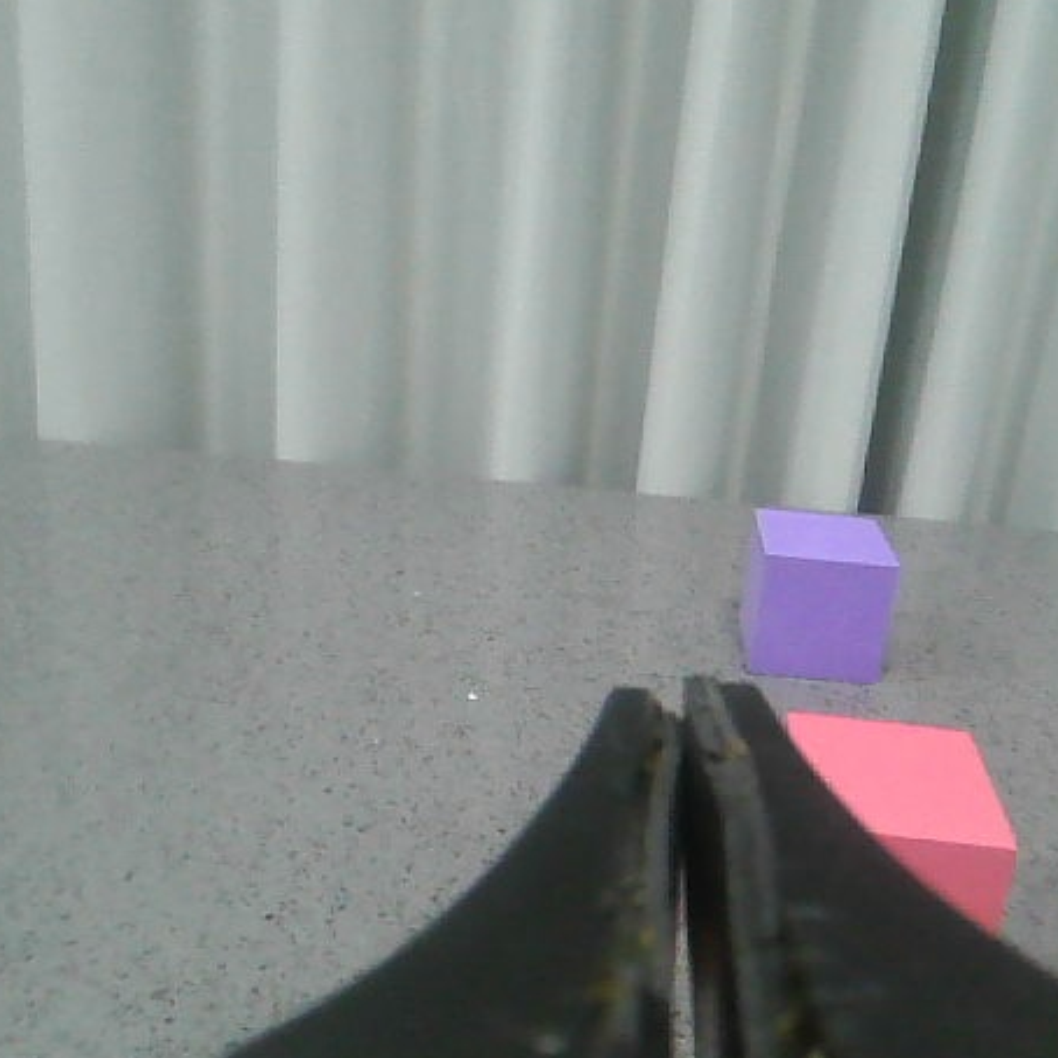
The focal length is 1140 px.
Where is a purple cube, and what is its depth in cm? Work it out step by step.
Location: (823, 569)
Opposite edges: (812, 676), (827, 516)
Size in the image = √((827 − 812)² + (676 − 516)²) = 161 px
True size ≈ 7.7 cm
Depth = focal length × true size / size in the image = 1140 × 7.7 / 161 = 54.5 cm
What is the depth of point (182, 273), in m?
0.722
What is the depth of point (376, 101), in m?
0.682
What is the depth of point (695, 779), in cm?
10.9
